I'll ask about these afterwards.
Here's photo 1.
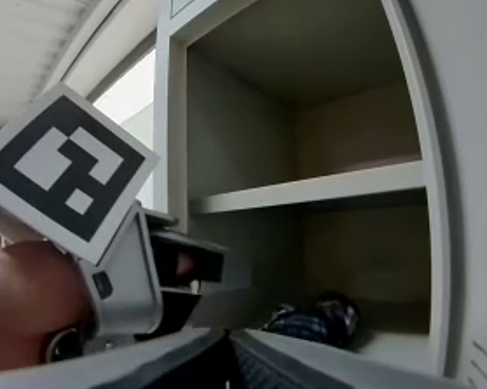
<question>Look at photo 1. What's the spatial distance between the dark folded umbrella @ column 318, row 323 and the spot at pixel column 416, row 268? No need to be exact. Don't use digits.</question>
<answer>thirty centimetres</answer>
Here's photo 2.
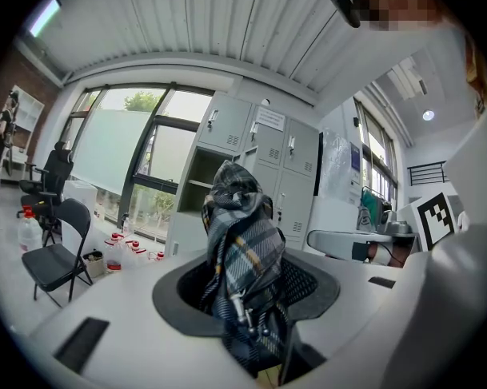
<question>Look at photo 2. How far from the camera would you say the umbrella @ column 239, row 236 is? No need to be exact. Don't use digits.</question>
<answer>eight centimetres</answer>
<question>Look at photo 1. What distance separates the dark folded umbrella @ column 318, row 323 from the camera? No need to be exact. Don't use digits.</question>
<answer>twenty-eight centimetres</answer>
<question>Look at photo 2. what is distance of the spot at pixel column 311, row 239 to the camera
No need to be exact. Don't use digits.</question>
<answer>fifteen centimetres</answer>
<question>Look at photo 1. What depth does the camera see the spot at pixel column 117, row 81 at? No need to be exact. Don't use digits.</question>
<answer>two hundred twenty centimetres</answer>
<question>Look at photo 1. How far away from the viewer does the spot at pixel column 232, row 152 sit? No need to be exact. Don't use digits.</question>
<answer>forty-one centimetres</answer>
